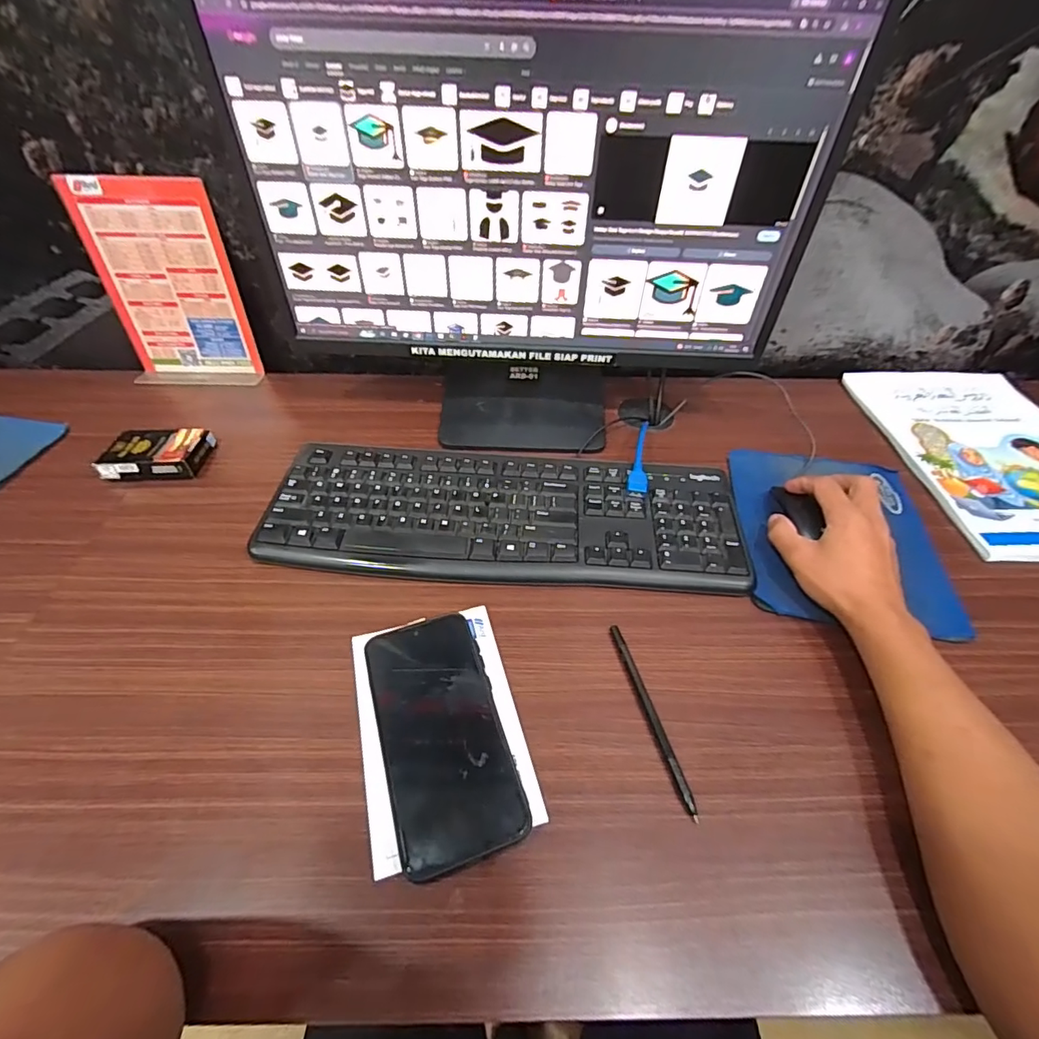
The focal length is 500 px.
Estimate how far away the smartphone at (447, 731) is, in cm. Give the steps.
Edges: (415, 622), (474, 864)
Physical span across the line of sight ≈ 17.1 cm
Span in pixels = sqrt((474 - 415)^2 + (864 - 622)^2) = 249 px
Distance = focal length * physical span / span in pixels = 500 * 17.1 / 249 = 34.3 cm
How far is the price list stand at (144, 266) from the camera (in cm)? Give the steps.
Edges: (52, 177), (261, 380)
Physical span across the line of sight ≈ 33.4 cm
Span in pixels = sqrt((261 - 52)^2 + (380 - 177)^2) = 291 px
Distance = focal length * physical span / span in pixels = 500 * 33.4 / 291 = 57.4 cm
